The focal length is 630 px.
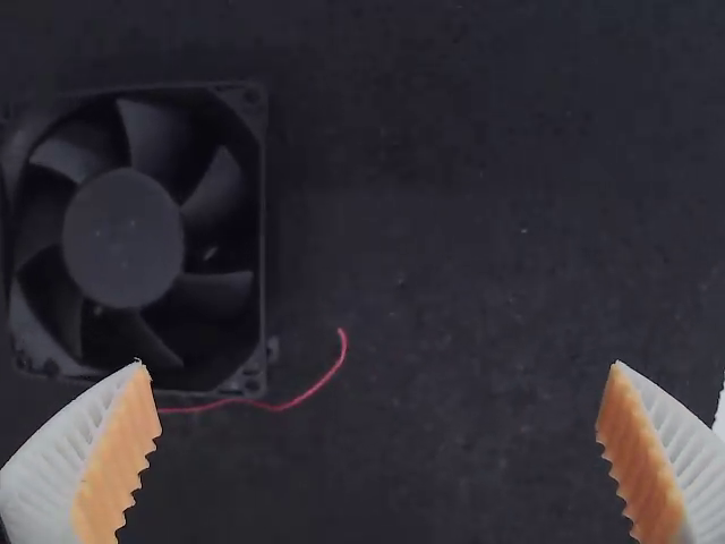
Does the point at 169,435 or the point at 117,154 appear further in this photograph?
the point at 169,435

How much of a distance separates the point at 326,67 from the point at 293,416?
120 mm

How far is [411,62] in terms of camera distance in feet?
0.628

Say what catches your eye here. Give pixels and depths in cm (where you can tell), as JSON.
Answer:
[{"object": "thin red wire", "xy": [310, 390]}, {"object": "fan", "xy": [137, 232], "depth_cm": 17.3}]

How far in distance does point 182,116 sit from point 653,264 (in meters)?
0.167

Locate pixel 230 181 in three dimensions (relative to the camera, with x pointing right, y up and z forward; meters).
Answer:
(-0.040, 0.030, 0.173)

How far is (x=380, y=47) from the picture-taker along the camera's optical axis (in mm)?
190

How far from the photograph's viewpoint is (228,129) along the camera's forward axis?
0.549 ft

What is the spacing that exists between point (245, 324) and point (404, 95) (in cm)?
8.8

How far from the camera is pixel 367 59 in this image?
19.1cm

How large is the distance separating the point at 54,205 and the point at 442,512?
179mm

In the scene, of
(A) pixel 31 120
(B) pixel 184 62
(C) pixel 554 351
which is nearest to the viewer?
(A) pixel 31 120

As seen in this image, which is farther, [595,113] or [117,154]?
[595,113]

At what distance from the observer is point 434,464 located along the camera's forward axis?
222mm

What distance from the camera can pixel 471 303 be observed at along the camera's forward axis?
0.684 ft

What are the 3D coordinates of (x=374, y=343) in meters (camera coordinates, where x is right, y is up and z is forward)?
(0.001, -0.020, 0.211)

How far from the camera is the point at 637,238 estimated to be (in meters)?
0.205

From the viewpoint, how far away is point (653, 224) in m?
0.204
